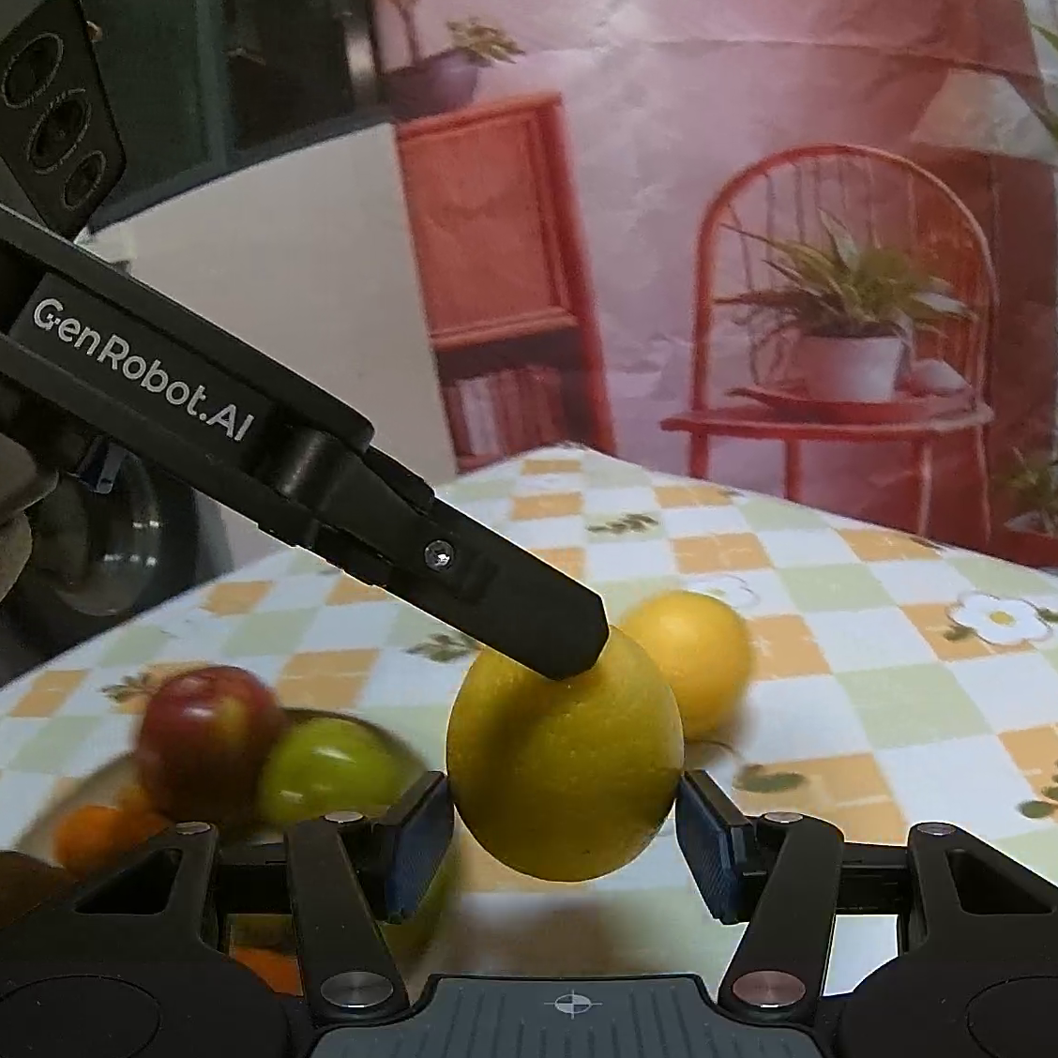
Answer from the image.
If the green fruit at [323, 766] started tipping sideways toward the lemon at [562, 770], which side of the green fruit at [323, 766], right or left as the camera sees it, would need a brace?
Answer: right
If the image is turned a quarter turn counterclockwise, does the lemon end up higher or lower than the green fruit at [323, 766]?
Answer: higher
